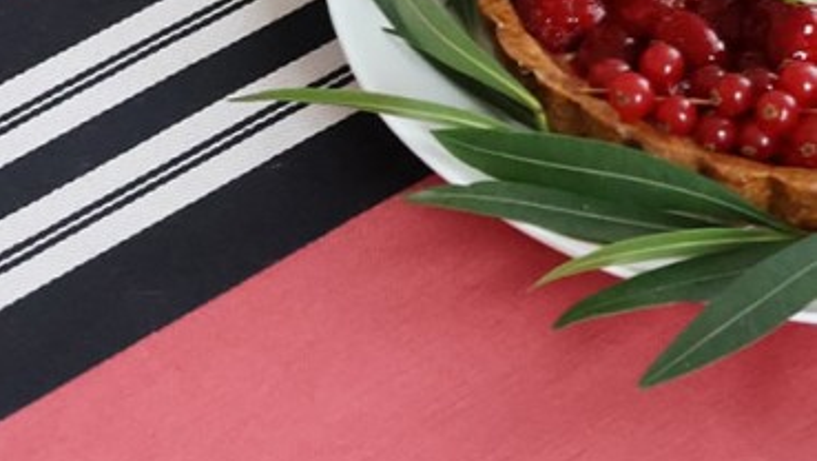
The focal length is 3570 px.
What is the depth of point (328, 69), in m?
0.921
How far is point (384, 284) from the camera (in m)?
0.866
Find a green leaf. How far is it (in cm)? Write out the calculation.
Location: (598, 171)
Edges: (439, 136), (793, 229)
Apparent span = sqrt((793 - 439)**2 + (229 - 136)**2) = 366 px
Actual span ~ 8.8 cm
Distance = focal length * actual span / apparent span = 3570 * 8.8 / 366 = 85.8 cm
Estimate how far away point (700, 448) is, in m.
0.833
